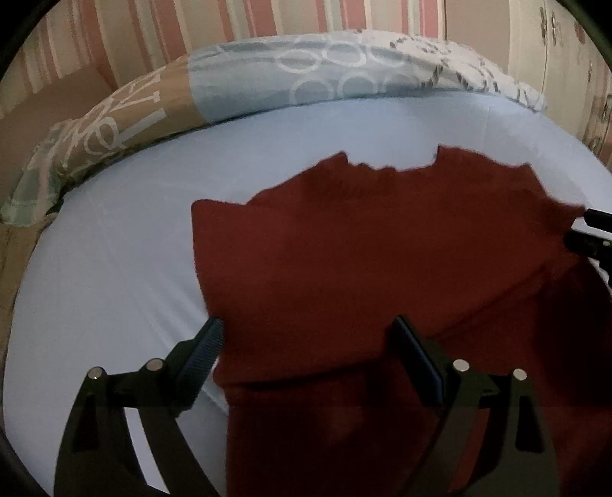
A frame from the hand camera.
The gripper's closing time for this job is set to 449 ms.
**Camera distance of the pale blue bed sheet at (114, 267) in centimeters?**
about 21.3 centimeters

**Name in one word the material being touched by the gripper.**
fabric

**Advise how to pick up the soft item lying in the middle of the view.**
pinch an edge and lift gently

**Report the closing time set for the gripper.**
449 ms

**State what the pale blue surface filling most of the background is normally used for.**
covering a bed

